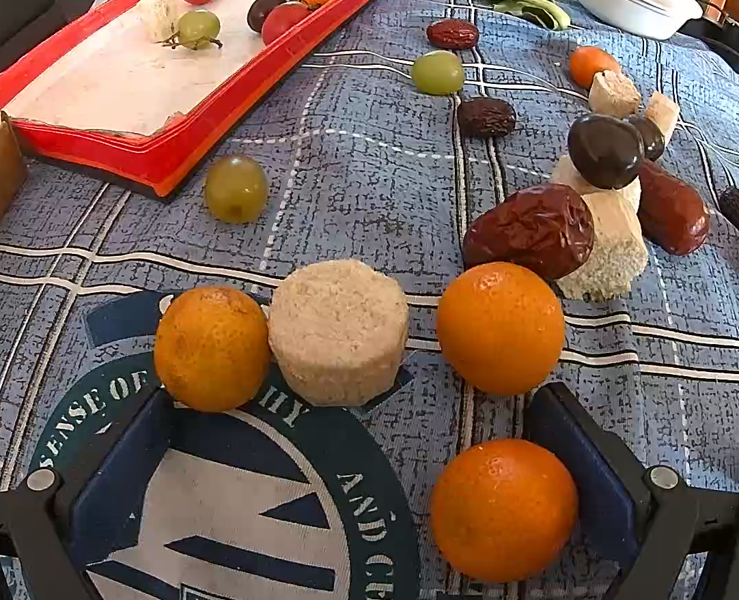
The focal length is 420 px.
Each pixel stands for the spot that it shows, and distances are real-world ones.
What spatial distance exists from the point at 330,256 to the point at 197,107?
80mm

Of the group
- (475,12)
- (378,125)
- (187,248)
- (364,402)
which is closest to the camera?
(364,402)

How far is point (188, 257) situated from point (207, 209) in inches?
0.83

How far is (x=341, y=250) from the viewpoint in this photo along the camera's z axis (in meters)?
0.135

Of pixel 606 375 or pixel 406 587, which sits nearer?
pixel 406 587

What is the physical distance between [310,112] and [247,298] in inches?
4.14

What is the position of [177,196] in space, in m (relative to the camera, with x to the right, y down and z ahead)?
(-0.073, -0.039, 0.146)

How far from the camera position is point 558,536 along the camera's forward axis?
0.235 feet

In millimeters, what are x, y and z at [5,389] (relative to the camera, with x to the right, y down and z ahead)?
(-124, 34, 102)

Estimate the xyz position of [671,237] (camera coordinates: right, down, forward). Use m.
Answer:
(0.124, -0.023, 0.138)

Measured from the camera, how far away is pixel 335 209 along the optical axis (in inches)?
5.66

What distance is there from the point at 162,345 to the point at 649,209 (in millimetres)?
181

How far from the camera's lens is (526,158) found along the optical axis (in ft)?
0.530

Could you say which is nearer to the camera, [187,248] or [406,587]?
[406,587]

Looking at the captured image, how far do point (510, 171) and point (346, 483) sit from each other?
0.424ft

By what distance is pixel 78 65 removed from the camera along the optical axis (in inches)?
8.11

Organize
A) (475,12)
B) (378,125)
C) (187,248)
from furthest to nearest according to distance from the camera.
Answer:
(475,12) > (378,125) > (187,248)

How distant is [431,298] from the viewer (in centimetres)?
12.7

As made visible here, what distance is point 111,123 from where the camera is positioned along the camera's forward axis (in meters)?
0.169

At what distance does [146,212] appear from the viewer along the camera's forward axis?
142 mm

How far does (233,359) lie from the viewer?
0.321 ft

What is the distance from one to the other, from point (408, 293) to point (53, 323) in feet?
0.401

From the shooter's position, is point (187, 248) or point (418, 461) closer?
point (418, 461)
